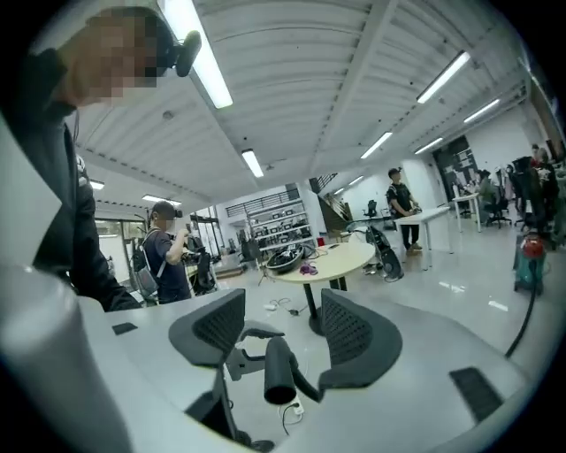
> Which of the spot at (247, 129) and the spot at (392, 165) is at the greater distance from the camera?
The spot at (392, 165)
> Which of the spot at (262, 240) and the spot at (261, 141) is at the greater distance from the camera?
The spot at (262, 240)
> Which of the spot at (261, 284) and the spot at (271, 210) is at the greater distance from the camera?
The spot at (271, 210)
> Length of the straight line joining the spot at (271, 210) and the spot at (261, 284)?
Approximately 2.39m
